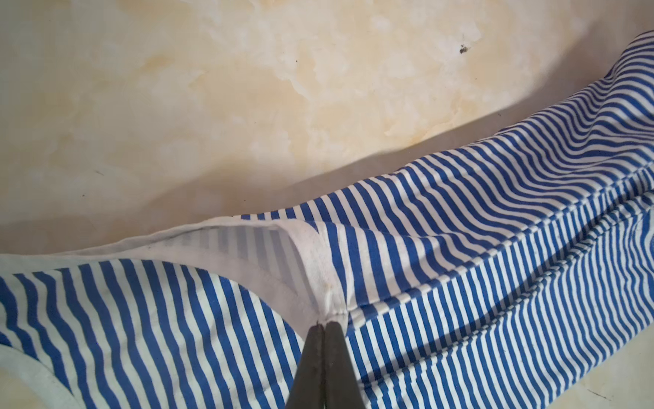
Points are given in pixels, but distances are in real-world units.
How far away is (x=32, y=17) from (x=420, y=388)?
327mm

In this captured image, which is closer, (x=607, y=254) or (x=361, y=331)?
(x=361, y=331)

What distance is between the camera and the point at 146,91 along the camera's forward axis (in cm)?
14.8

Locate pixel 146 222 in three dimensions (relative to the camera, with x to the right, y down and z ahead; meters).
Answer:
(-0.108, 0.010, 0.147)

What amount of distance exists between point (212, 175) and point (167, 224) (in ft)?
0.125

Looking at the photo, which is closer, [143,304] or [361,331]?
[143,304]

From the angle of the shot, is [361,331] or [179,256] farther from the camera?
[361,331]

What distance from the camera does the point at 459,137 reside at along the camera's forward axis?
207 millimetres

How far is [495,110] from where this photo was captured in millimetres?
217

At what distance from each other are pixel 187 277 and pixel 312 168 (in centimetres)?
10.1

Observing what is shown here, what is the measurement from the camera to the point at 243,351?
154 millimetres

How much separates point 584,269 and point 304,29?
0.303 metres

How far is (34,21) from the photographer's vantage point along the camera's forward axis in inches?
5.26

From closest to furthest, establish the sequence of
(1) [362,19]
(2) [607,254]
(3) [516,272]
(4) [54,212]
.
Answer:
(4) [54,212] < (1) [362,19] < (3) [516,272] < (2) [607,254]

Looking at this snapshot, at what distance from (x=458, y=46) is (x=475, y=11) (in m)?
0.037

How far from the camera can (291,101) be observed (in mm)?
171

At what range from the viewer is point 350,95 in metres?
0.182

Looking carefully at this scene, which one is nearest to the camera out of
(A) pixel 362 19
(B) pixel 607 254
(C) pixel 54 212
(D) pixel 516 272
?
(C) pixel 54 212

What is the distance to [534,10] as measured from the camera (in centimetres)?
23.2

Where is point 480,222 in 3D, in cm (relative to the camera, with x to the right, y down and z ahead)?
(11.7, 1.3, 19.4)

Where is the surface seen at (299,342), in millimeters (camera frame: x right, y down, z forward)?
(-18, 83, 161)

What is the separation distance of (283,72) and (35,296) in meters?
0.185

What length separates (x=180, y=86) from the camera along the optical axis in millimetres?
153
